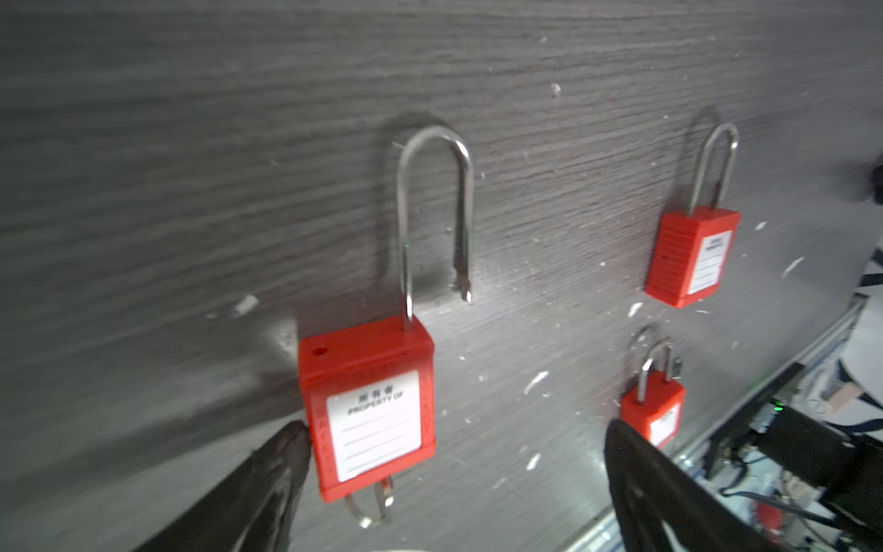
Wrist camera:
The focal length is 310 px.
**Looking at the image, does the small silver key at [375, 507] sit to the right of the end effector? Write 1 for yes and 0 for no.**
0

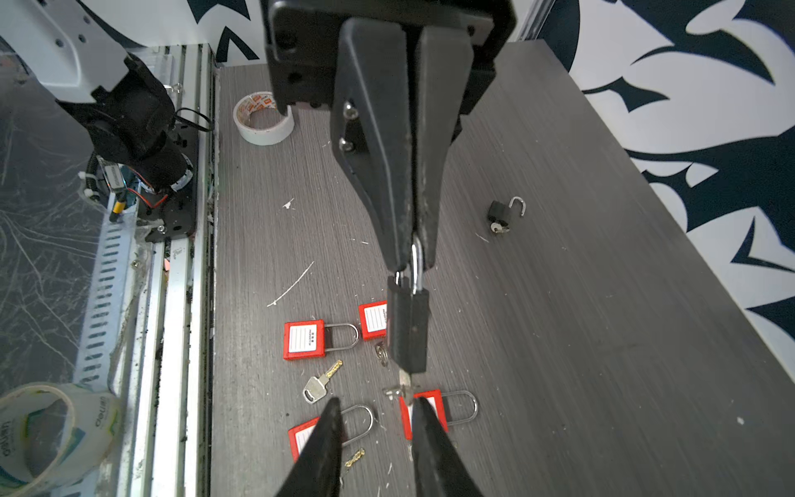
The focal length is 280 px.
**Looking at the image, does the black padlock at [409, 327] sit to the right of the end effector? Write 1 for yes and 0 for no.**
1

